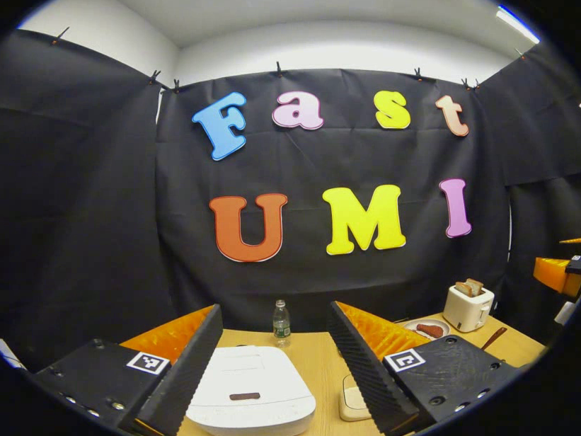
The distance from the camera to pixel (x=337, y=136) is 834 mm.
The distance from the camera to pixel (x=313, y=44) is 952 mm.
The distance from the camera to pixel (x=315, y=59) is 945 mm.
